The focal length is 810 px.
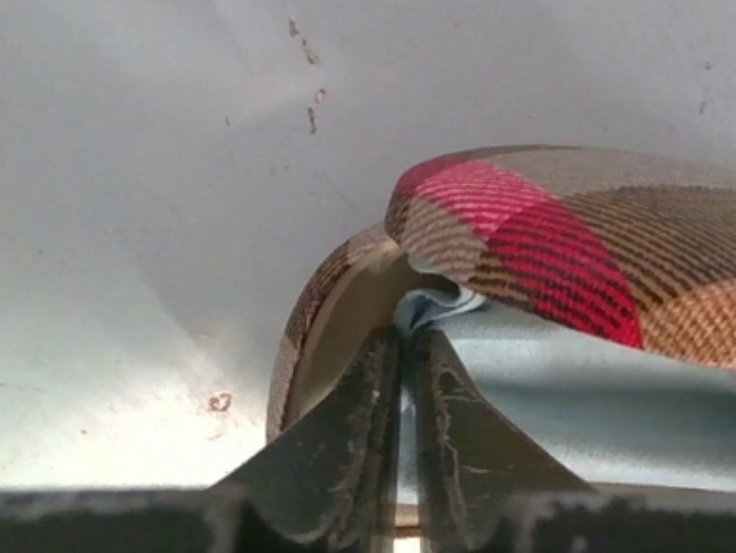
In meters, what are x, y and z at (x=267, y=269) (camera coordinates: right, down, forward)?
(-0.018, -0.001, 0.153)

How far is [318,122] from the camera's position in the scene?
0.483 ft

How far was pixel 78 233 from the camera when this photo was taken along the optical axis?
0.14 m

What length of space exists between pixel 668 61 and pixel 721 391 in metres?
0.08

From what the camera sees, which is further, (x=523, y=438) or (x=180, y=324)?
(x=180, y=324)

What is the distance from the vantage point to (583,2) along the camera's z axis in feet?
0.51

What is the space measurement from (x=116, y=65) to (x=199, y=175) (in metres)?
0.02

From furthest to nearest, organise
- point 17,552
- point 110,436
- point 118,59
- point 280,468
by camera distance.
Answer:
point 110,436 → point 118,59 → point 280,468 → point 17,552

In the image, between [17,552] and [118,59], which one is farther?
[118,59]

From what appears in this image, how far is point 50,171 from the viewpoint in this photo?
5.34 inches

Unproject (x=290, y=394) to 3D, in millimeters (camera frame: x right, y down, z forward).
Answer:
(-15, 23, 158)

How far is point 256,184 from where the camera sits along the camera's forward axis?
0.484 ft

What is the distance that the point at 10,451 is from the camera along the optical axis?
14.9 centimetres

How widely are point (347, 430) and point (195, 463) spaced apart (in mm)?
74

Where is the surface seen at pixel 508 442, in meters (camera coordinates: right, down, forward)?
(0.016, 0.019, 0.092)

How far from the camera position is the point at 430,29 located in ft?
0.49

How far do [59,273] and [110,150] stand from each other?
0.02 m

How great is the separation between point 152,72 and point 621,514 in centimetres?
12.1

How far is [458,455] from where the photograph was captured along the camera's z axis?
3.43 inches

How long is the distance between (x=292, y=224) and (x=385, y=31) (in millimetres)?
39

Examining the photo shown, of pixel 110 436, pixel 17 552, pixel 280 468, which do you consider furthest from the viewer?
pixel 110 436

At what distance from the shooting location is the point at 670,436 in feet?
0.63

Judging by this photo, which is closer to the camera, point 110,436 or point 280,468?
point 280,468
